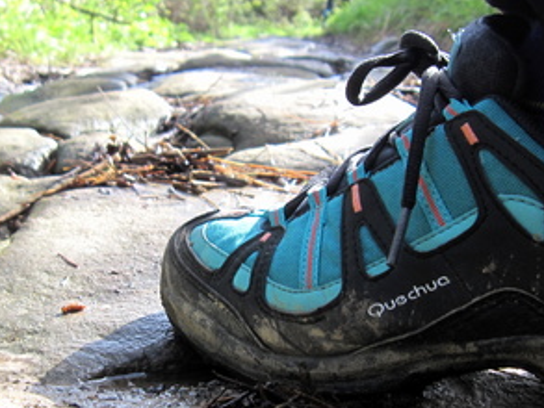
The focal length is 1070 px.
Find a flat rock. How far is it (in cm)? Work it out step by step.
Position in the image: (296, 114)
Endpoints: (194, 119), (411, 110)
Apparent span = √((411 − 194)² + (119 − 110)²) = 217 px
True span ≈ 45.0 cm
Distance from the camera = focal length × true span / apparent span = 1070 × 45.0 / 217 = 221.9 cm
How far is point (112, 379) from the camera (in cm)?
132.4
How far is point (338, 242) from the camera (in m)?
1.232
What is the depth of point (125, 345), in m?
1.364
